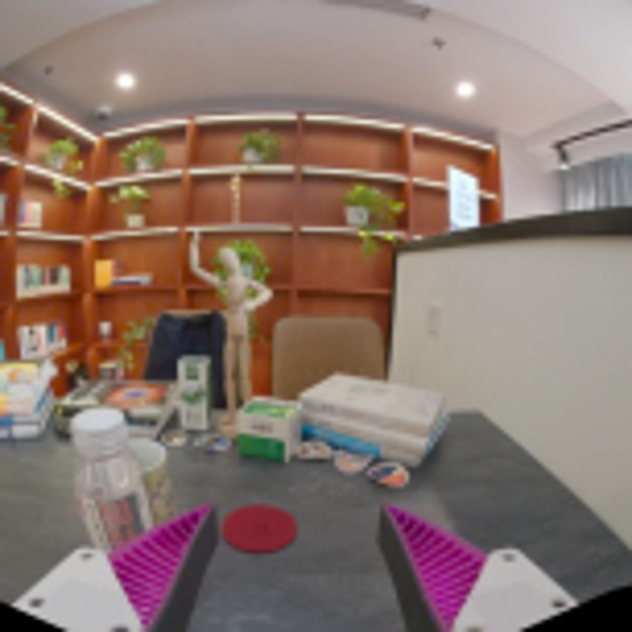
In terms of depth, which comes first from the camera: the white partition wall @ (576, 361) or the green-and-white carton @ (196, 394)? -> The white partition wall.
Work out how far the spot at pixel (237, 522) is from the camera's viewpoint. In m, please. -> 0.359 m.
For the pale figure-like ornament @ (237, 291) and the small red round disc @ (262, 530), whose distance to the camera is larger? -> The pale figure-like ornament.
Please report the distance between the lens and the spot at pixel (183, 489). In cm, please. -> 42.1 cm.
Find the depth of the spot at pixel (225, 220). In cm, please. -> 260.9 cm.
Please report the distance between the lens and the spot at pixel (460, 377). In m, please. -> 0.882 m.
